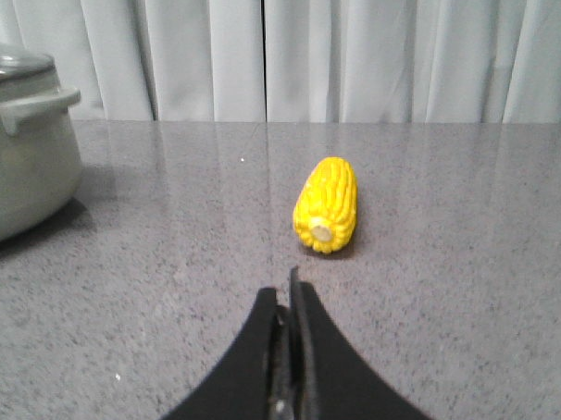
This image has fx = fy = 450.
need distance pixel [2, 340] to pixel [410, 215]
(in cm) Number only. 34.7
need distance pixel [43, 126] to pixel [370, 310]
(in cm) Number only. 30.3
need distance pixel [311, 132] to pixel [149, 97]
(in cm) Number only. 29.7
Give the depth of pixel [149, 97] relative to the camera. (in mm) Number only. 790
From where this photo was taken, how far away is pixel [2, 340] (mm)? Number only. 292
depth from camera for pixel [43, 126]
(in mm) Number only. 383
